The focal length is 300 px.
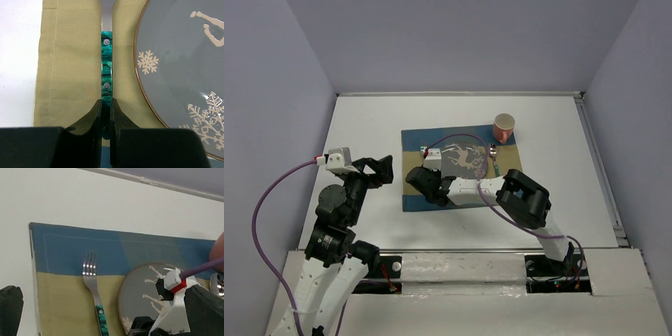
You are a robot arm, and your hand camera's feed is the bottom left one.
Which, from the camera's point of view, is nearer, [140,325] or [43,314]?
[140,325]

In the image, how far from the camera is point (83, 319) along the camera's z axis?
456 millimetres

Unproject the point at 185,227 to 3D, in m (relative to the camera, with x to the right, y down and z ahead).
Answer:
(0.174, -0.057, 0.702)

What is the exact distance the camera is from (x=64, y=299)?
467 millimetres

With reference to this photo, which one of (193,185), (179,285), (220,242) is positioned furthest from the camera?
(193,185)

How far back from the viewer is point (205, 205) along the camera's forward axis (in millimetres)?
798

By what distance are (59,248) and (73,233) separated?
51mm

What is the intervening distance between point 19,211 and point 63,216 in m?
0.08

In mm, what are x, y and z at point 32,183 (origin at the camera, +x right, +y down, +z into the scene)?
(-163, -140, 611)

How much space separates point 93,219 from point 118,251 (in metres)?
0.09

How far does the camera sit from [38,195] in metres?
0.59

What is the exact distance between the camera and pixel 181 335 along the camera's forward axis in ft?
0.79

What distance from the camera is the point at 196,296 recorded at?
5.21 inches

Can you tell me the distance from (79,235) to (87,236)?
0.050 feet

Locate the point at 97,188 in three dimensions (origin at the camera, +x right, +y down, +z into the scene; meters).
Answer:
(-0.033, -0.145, 0.679)

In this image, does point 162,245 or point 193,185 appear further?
point 193,185

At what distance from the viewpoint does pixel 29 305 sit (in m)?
0.44

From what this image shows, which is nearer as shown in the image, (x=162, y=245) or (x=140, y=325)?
(x=140, y=325)

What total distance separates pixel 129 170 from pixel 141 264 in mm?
313

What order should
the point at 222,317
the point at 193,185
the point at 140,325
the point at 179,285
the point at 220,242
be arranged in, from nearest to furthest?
the point at 222,317 < the point at 179,285 < the point at 140,325 < the point at 220,242 < the point at 193,185

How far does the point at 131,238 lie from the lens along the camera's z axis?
611 mm

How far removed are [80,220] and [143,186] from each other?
235mm

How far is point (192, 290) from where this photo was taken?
0.14 meters
